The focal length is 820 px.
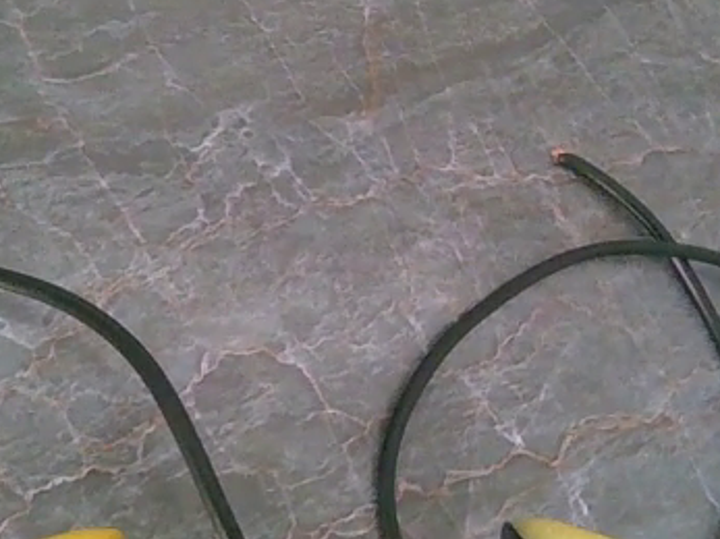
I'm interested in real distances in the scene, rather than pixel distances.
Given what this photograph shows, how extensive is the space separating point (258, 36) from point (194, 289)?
55 millimetres

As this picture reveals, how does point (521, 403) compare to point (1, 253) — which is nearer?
point (1, 253)

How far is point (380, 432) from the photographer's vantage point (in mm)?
156

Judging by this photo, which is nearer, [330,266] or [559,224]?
[330,266]

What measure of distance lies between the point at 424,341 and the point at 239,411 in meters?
0.04

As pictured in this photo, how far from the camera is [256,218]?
15.7 centimetres

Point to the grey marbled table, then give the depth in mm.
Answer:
(65,75), 150 mm

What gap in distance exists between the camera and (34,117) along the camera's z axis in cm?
14.7

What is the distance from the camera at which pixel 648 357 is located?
0.18 m

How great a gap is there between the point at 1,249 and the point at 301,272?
0.06m

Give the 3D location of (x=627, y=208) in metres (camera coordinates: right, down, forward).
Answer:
(0.060, -0.014, 0.188)

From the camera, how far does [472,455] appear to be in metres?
0.16

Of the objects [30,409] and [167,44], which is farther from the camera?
[167,44]

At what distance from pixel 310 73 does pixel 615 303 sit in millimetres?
82

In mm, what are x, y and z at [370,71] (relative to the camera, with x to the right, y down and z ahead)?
(2, -42, 173)

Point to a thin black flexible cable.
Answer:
[625,247]

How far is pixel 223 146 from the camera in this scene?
0.16m

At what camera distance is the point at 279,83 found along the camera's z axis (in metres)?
0.17

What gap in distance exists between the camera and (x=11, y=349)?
13.6 cm
